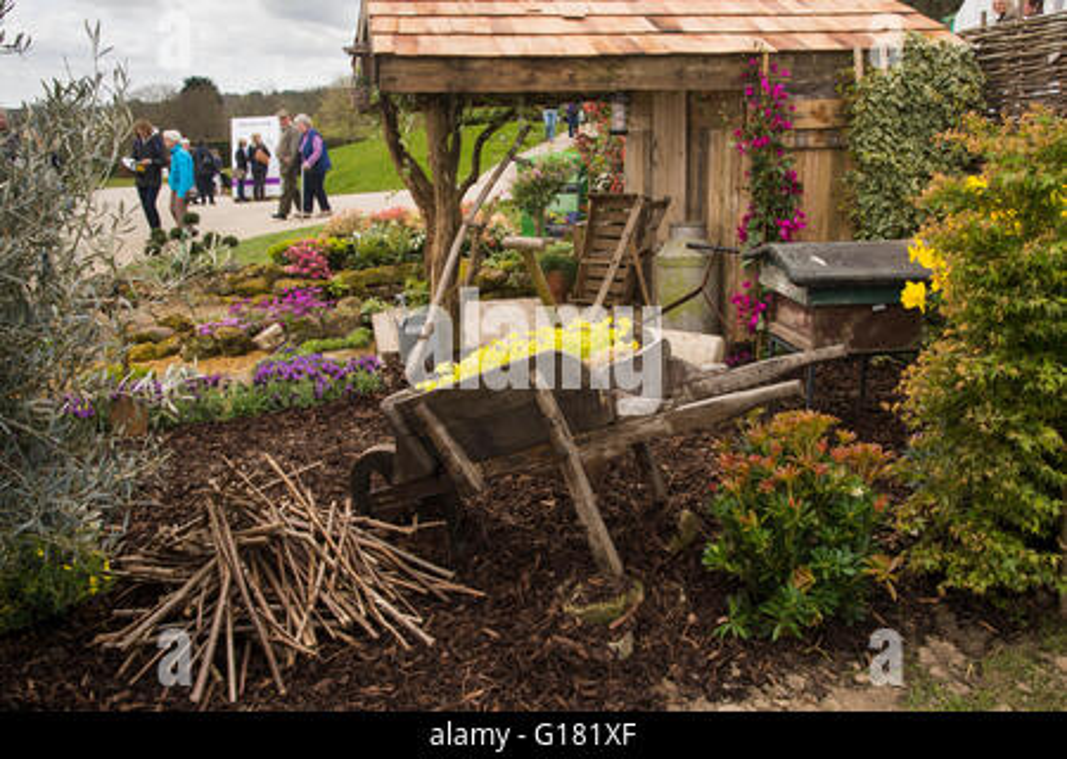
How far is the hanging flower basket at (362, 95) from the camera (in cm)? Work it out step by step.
Edges: (358, 80), (361, 114)
True size ≈ 34.2 cm
Size in the image = sqrt((361 - 358)^2 + (114 - 80)^2) = 34 px
Focal length ≈ 860 px
Distance = focal length * true size / size in the image = 860 * 34.2 / 34 = 865.1 cm
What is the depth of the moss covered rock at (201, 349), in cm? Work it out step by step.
Edges: (182, 351), (218, 343)
True size ≈ 36.6 cm
Size in the image = sqrt((218 - 182)^2 + (351 - 343)^2) = 37 px
Distance = focal length * true size / size in the image = 860 * 36.6 / 37 = 850.7 cm
